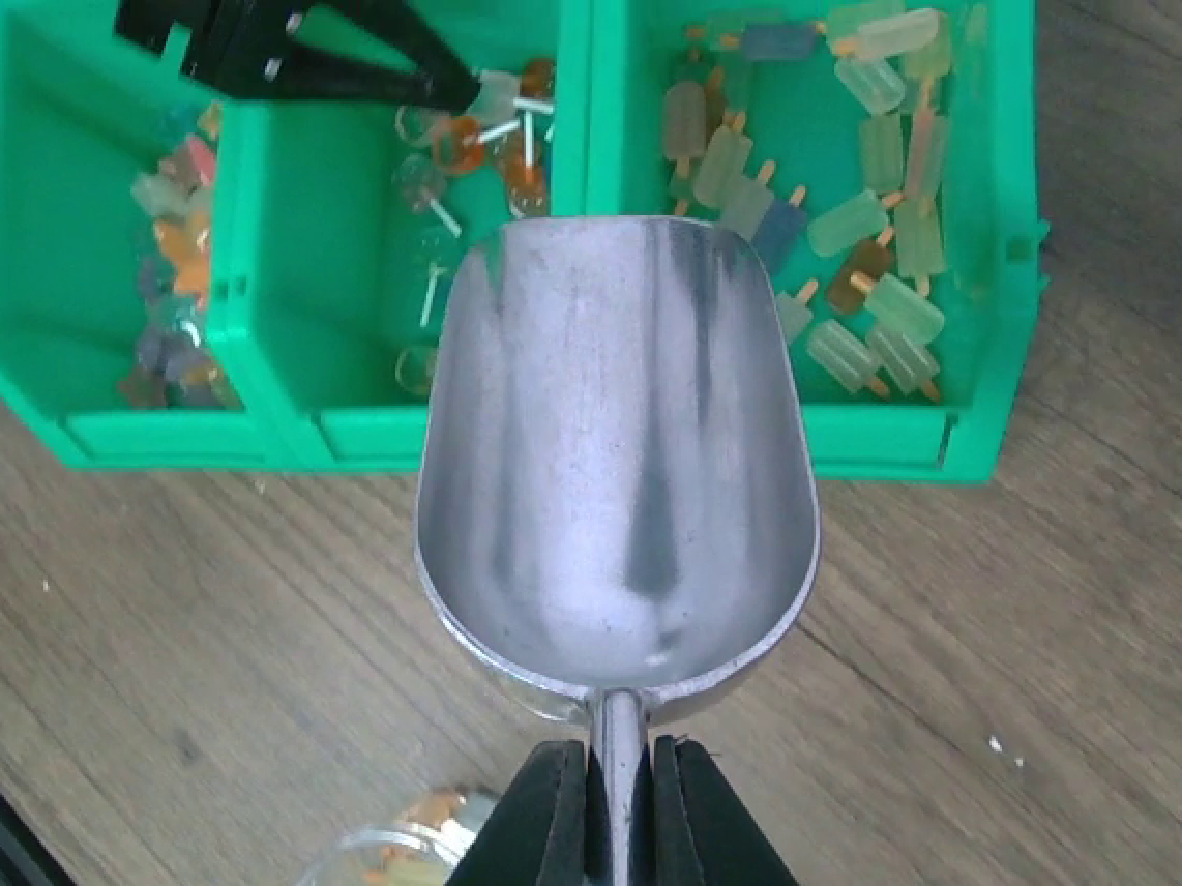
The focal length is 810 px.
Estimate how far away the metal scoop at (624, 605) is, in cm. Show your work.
Real size ≈ 4.9 cm
Edges: (433, 605), (802, 605)
Size in the image = 802 - 433 = 369 px
Distance from the camera = focal length · real size / size in the image = 810 · 4.9 / 369 = 10.8 cm
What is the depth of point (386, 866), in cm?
32.1
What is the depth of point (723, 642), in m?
0.10
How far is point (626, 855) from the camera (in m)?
0.08
